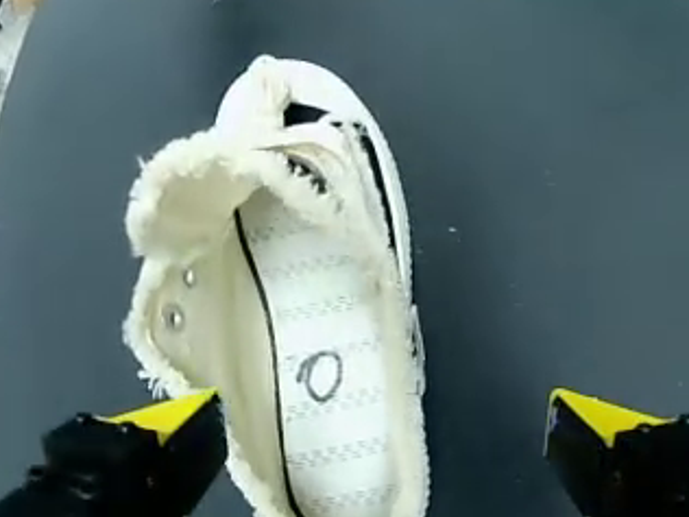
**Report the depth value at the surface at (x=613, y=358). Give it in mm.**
213 millimeters

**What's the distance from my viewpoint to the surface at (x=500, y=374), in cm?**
21.9 centimeters

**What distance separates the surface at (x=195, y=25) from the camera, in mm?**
323 millimeters

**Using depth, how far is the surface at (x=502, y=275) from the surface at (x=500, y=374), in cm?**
5.3 centimeters

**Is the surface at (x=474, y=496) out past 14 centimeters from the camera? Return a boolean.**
True

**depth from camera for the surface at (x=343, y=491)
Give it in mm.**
199 millimeters

